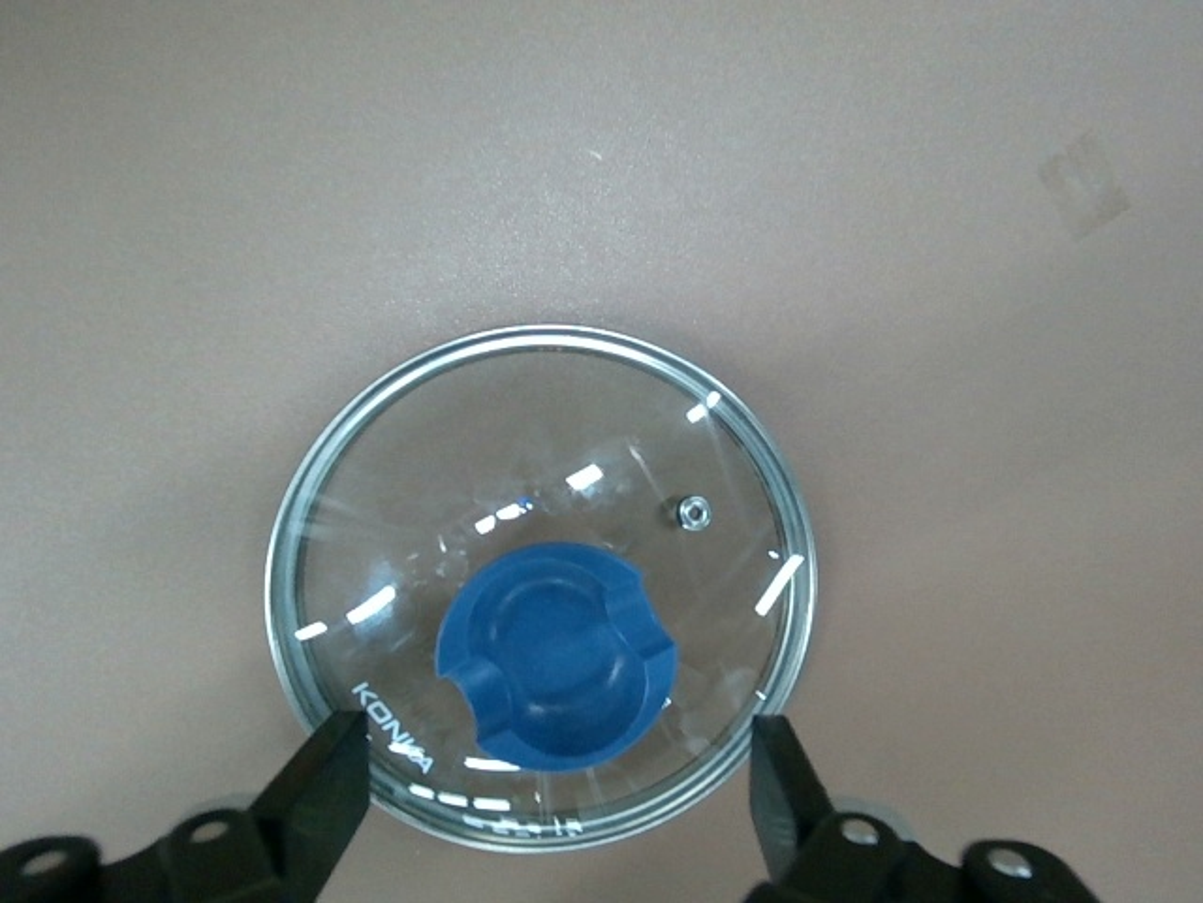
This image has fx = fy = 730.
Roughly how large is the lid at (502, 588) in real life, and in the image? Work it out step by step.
Real span: about 17.3 cm
Edges: (267, 588), (814, 588)
Apparent span = 814 - 267 = 547 px
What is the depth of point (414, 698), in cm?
23.3
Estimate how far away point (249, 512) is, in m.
0.220
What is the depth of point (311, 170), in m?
0.208
